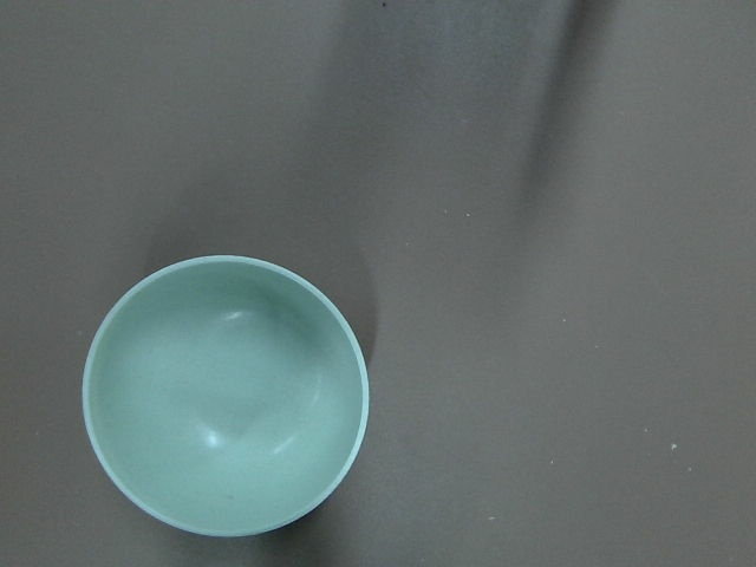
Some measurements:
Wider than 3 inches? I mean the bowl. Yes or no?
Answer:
yes
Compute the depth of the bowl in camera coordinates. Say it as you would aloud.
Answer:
twelve inches
